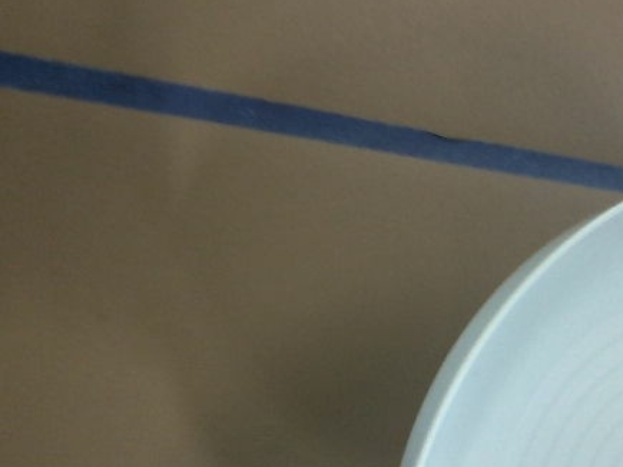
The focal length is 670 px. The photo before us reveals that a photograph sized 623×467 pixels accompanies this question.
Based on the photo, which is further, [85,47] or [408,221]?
[408,221]

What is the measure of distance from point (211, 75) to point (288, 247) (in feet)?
0.188

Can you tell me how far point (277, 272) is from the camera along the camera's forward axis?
8.33 inches

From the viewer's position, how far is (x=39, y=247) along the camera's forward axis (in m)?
0.190

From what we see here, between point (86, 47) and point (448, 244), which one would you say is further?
point (448, 244)

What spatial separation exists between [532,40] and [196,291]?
14.3 cm

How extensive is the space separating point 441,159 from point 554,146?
4.6 centimetres

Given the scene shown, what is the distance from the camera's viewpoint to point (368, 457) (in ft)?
0.748

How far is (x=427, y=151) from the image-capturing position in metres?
0.222

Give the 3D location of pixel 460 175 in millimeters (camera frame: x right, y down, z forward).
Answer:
(51, -20, 227)

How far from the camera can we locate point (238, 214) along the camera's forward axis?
0.206 meters

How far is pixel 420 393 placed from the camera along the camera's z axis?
0.231 meters

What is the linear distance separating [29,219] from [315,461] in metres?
0.118

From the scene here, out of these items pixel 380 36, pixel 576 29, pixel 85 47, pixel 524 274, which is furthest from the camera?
pixel 576 29

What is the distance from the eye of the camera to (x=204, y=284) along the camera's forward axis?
20.5 centimetres

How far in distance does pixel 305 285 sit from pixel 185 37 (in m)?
0.084

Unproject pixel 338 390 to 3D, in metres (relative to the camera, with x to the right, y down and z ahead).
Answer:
(0.009, 0.052, 0.222)

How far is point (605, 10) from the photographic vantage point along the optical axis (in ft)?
0.775

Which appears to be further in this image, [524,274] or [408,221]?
[408,221]

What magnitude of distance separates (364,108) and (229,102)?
4.3 centimetres

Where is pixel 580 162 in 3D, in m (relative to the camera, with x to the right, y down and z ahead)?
(0.099, -0.026, 0.240)

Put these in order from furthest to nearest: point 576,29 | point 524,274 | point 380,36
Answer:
point 576,29, point 380,36, point 524,274

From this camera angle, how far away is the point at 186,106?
19.8 centimetres
